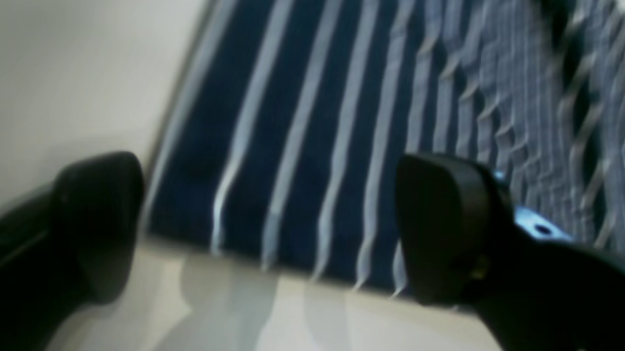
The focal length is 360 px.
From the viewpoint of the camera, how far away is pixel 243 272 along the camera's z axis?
123 mm

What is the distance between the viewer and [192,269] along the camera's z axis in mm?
112

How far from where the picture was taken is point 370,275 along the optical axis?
16.0 centimetres

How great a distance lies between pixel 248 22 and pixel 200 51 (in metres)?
0.027

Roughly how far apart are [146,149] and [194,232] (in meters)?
0.031

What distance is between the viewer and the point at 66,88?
97mm

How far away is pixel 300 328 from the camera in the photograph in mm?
133

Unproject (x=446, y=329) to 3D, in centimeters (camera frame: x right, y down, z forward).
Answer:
(6.9, 8.0, 19.0)

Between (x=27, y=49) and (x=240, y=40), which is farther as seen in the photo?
(x=240, y=40)

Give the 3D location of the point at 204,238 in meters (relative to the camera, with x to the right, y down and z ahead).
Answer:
(-0.036, 0.021, 0.116)

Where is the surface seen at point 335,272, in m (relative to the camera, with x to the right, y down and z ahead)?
(0.009, 0.040, 0.148)

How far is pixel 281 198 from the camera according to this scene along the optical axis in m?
0.137

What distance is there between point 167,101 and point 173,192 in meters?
0.030

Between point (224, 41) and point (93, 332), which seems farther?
point (224, 41)

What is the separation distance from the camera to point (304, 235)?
0.142m

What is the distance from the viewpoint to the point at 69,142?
0.095 m

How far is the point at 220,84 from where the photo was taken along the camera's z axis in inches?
5.11

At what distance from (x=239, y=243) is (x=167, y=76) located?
61 mm

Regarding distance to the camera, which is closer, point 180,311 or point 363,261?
point 180,311

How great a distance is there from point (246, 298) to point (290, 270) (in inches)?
0.81

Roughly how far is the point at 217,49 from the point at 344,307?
0.371 ft
